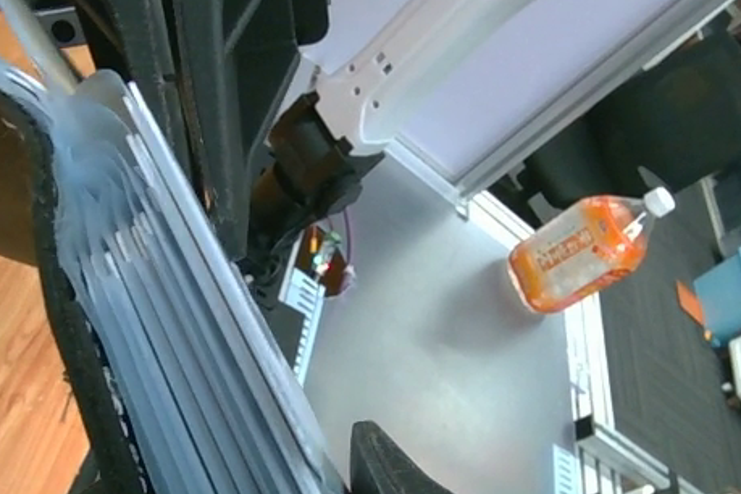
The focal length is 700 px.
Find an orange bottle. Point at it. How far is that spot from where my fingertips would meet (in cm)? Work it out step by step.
Where the fingertips would meet: pixel (285, 428), depth ≈ 14.9 cm
Orange bottle: pixel (586, 249), depth ≈ 82.8 cm
Ahead = object depth - fingertip depth = 82.8 - 14.9 = 67.9 cm
Right of the fingertips ≈ 35.6 cm
Down from the fingertips ≈ -12.8 cm
Total distance = √(ahead² + right² + down²) = √(67.9² + 35.6² + (-12.8)²) = 77.7 cm
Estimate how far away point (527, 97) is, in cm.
84.1
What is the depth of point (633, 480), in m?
0.87
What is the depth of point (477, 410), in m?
0.75
